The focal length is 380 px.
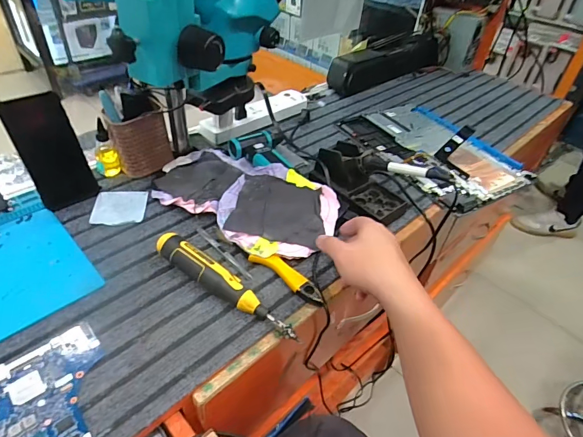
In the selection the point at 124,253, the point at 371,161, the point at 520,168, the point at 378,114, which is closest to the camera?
the point at 124,253

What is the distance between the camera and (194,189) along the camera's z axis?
635 millimetres

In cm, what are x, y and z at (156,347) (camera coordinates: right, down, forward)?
(-15.3, 14.7, 43.6)

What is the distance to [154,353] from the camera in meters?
0.43

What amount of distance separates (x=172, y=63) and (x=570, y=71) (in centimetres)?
166.3

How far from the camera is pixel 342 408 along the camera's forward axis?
3.590 ft

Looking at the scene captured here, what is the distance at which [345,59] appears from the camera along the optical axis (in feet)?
3.27

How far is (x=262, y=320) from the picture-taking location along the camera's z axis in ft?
1.55

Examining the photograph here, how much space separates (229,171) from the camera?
67.0 centimetres

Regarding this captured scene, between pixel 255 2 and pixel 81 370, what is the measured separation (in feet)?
1.74

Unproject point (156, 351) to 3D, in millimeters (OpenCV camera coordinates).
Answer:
(-152, 150, 432)

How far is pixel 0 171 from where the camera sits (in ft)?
2.40

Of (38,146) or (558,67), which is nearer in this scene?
(38,146)

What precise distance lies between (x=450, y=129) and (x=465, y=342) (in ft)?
2.14

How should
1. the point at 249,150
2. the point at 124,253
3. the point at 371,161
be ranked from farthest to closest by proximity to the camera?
the point at 249,150, the point at 371,161, the point at 124,253

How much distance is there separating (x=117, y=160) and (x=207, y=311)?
1.138ft

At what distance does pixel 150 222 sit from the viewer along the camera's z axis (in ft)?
1.92

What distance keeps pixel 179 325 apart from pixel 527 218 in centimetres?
186.7

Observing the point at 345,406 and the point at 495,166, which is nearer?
the point at 495,166

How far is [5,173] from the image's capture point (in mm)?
739

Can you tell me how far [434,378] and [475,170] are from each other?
0.55 m

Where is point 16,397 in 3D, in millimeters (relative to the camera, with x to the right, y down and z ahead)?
(-273, 177, 380)

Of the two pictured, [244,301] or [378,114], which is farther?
[378,114]
